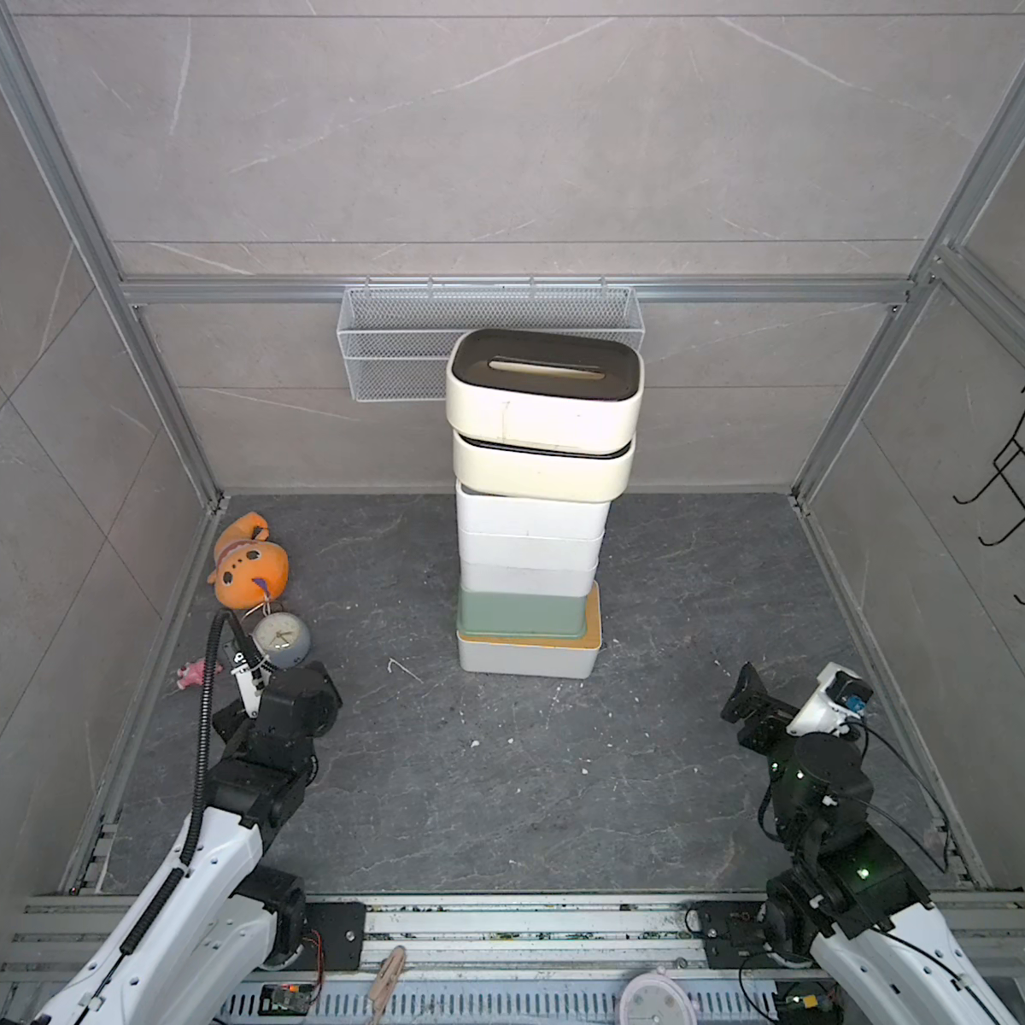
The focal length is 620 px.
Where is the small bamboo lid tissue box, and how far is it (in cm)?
(477, 580), 82.9 cm
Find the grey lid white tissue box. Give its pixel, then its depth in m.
(477, 512), 0.726 m
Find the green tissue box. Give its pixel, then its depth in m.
(481, 615), 0.894 m
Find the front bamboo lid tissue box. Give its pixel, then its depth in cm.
(566, 552), 77.5 cm
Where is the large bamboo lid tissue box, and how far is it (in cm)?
(519, 658), 92.1 cm
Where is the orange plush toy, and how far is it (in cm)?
(250, 568), 100.0 cm
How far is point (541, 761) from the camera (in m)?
0.893
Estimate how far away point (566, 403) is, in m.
0.603
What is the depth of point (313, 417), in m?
1.147
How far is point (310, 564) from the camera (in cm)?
111.9
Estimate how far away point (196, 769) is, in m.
0.546
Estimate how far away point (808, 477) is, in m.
1.226
